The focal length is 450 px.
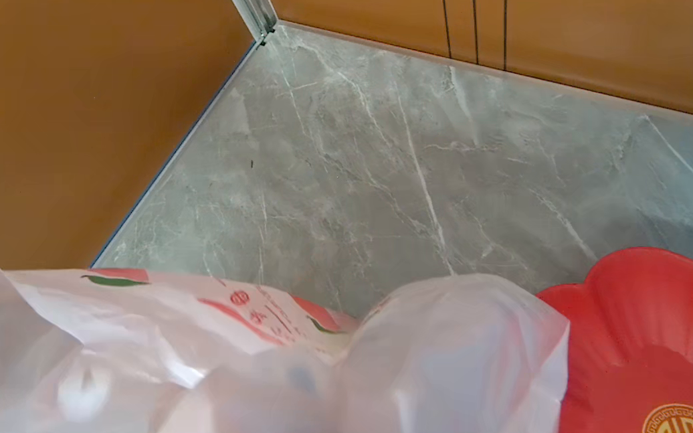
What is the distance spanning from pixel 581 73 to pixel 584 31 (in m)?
0.061

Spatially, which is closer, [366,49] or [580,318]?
[580,318]

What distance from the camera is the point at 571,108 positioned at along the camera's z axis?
52.7cm

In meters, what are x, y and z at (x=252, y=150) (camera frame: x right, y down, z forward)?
(-0.136, -0.090, 0.624)

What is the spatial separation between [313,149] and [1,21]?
0.395m

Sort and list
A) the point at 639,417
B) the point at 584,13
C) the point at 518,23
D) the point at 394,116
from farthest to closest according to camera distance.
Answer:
1. the point at 394,116
2. the point at 518,23
3. the point at 584,13
4. the point at 639,417

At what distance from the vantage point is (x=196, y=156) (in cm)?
64.8

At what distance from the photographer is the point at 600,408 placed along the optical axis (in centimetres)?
41.8

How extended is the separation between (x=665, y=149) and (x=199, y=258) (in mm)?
524

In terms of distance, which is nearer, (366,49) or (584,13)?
(584,13)

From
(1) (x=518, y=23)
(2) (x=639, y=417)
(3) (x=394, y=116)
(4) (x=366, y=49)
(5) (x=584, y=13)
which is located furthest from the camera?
(4) (x=366, y=49)

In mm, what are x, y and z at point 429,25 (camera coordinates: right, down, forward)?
(109, -240, 589)

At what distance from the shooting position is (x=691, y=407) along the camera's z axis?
405 mm

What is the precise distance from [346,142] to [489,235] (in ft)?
0.661

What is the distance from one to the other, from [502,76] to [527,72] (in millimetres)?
36

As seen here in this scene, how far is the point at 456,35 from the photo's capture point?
58.1cm

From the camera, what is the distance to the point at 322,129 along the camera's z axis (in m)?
0.605

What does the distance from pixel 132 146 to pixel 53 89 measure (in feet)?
0.484

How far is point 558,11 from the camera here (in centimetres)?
47.9

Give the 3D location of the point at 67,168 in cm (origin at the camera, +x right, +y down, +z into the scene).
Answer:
(-38.3, -6.0, 57.2)

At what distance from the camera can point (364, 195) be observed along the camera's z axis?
1.806 feet

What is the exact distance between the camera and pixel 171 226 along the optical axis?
609 mm
